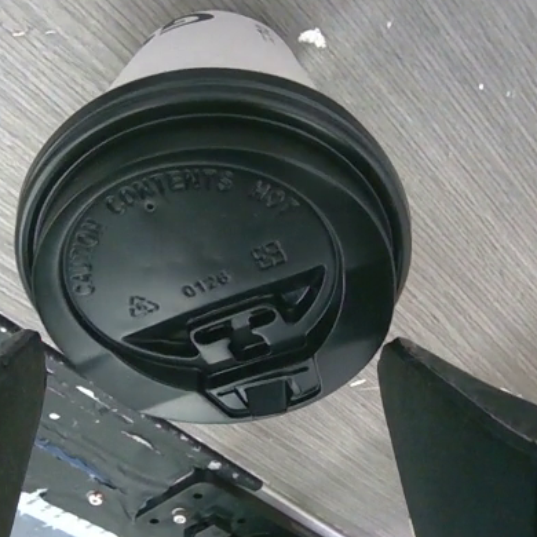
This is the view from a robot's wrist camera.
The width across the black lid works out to eight centimetres.
